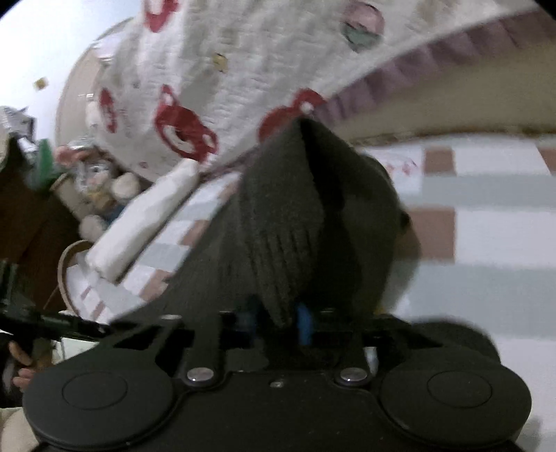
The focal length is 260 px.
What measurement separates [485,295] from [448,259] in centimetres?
5.0

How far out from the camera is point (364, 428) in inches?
1.53

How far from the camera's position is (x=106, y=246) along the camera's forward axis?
22.18 inches

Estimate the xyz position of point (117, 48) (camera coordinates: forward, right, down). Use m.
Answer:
(0.524, -0.487, -0.588)

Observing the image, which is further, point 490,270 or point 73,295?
point 73,295

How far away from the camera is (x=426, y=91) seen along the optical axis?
0.905ft

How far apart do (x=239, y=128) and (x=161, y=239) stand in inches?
12.07

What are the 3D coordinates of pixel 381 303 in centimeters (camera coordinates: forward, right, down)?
(19.8, 8.8, 5.3)

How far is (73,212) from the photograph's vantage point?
2.918ft

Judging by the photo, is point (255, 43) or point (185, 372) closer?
point (185, 372)

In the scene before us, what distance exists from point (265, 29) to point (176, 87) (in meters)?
0.284

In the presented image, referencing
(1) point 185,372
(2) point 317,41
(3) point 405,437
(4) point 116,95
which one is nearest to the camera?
(3) point 405,437

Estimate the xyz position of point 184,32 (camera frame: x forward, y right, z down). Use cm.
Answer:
(38.0, -18.5, -42.2)

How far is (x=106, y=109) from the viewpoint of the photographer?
770mm

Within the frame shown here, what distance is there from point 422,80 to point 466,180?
15.6 cm

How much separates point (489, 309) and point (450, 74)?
0.295 m

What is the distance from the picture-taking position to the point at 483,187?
0.212 m

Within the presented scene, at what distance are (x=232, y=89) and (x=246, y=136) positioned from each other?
4.47 inches

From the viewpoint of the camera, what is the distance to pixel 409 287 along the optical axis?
0.194 metres

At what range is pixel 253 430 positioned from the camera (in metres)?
0.040

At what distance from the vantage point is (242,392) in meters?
0.051

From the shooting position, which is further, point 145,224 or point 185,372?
point 145,224

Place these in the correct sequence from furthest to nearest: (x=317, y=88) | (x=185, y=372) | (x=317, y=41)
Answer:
(x=317, y=88)
(x=317, y=41)
(x=185, y=372)
